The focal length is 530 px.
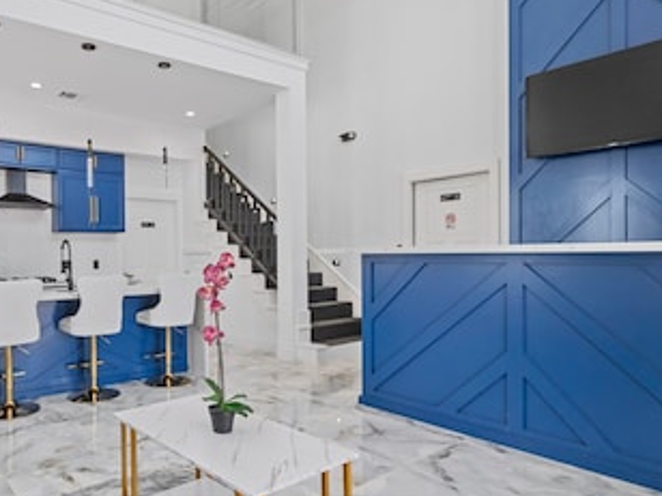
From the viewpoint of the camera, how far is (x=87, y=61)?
15.4 ft

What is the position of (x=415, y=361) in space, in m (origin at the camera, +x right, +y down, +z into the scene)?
(0.55, 0.82, 3.94)

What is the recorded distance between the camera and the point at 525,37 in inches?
231

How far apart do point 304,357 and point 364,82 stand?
3820 millimetres

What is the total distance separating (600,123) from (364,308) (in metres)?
2.72

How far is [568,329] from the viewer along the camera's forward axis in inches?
129

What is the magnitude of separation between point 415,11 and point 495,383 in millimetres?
5079

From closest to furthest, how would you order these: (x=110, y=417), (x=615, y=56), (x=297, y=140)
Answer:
(x=110, y=417) < (x=615, y=56) < (x=297, y=140)

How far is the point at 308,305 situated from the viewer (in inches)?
253

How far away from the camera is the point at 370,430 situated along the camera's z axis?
12.1ft

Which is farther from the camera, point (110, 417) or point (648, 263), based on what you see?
point (110, 417)

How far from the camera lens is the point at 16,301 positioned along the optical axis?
11.5ft

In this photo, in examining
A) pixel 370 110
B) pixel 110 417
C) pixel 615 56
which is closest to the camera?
pixel 110 417

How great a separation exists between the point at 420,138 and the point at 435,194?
0.73m

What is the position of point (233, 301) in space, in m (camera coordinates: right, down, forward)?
(-1.39, 0.74, 7.06)

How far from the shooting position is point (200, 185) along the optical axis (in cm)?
780

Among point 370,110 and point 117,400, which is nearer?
point 117,400

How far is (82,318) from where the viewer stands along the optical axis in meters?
3.95

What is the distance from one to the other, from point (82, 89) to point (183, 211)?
8.76 feet

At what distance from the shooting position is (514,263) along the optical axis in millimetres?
3483

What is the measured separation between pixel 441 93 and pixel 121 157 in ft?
13.6

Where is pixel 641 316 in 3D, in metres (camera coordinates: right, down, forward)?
(1.50, 0.37, 3.07)

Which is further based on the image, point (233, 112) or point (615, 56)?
point (233, 112)
